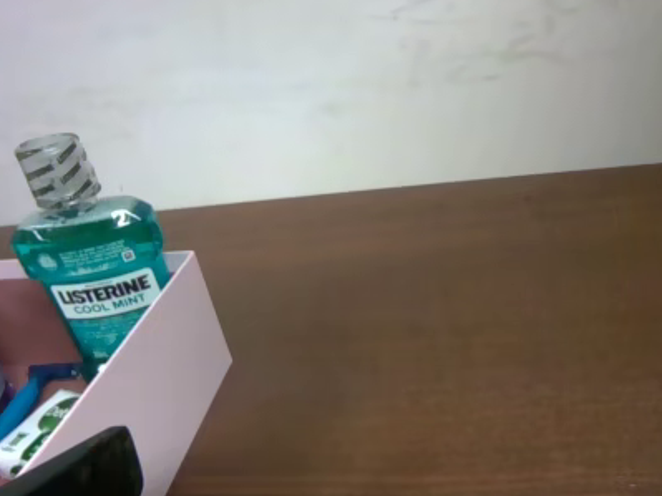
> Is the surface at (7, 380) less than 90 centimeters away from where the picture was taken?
yes
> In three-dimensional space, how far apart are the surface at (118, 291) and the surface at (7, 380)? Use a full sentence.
The estimated distance from the surface at (7, 380) to the surface at (118, 291) is 15.8 centimeters.
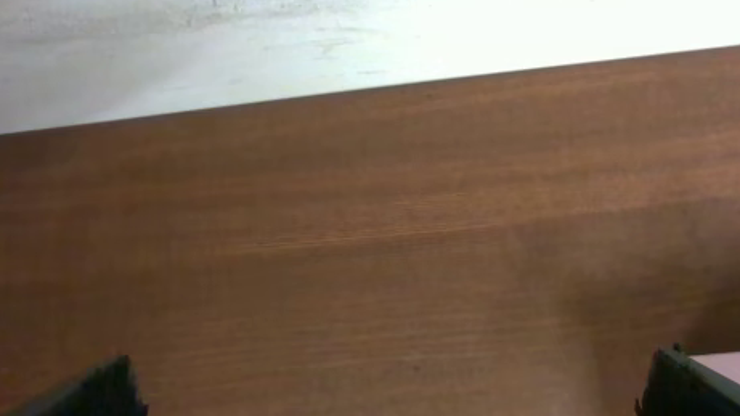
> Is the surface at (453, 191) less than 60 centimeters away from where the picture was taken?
yes
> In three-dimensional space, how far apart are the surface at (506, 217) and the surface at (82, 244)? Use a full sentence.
The estimated distance from the surface at (82, 244) to the surface at (506, 217) is 37.5 centimeters.
